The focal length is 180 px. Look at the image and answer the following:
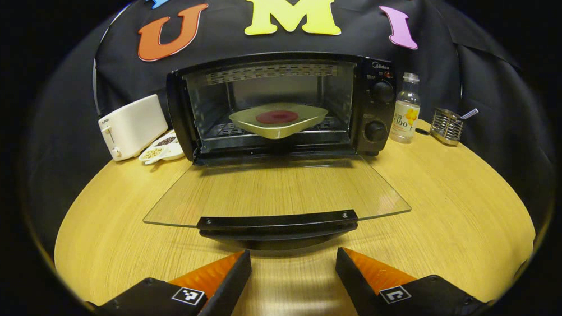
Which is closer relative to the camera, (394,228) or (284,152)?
(394,228)

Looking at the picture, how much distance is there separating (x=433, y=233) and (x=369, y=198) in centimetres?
10.2

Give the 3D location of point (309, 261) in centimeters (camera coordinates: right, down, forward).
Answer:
(2.5, 10.7, 13.8)

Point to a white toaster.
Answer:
[131, 127]

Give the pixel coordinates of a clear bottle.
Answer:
[405,116]

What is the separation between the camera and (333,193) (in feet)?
0.727

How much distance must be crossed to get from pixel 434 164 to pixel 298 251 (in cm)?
32.1

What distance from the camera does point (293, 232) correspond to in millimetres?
132

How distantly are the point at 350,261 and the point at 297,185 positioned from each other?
14.9cm

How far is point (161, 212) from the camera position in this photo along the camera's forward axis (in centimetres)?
20.8

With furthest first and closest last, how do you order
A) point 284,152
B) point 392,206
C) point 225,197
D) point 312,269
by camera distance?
point 284,152 > point 225,197 > point 392,206 > point 312,269

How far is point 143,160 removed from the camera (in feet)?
1.099

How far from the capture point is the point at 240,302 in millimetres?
101

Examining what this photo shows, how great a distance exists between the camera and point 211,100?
33.5cm

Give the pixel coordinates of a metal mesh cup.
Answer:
(446, 125)

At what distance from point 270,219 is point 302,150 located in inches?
5.98

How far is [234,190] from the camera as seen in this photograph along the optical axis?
244 millimetres

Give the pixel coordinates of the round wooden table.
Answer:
[465,214]

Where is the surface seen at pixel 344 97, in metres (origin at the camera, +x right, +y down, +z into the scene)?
(0.097, -0.112, 0.260)

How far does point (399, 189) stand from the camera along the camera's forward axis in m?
0.211

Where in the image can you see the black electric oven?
(280, 105)

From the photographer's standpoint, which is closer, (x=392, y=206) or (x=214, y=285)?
(x=214, y=285)
